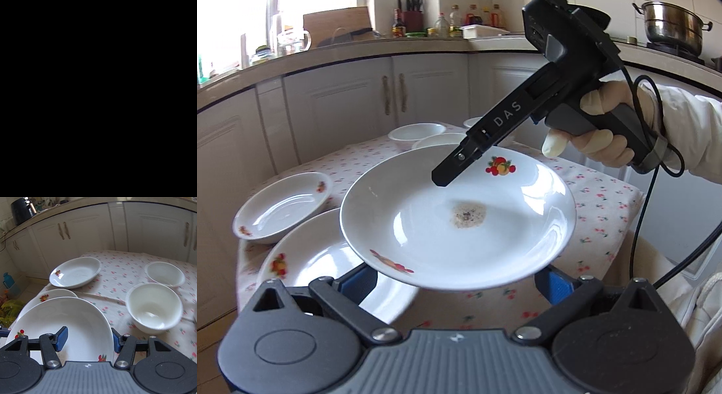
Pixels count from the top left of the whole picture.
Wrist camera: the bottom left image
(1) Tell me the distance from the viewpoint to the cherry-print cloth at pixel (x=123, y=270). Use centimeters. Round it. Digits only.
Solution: 39
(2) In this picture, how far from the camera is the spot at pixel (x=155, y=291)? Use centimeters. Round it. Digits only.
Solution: 24
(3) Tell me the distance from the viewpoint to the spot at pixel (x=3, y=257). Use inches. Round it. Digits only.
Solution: 48
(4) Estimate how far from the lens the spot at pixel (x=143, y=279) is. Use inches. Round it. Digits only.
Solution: 13
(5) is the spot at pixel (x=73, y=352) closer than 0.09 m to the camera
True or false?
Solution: False.
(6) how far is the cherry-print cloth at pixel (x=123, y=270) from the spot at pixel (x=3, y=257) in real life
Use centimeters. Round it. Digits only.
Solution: 175
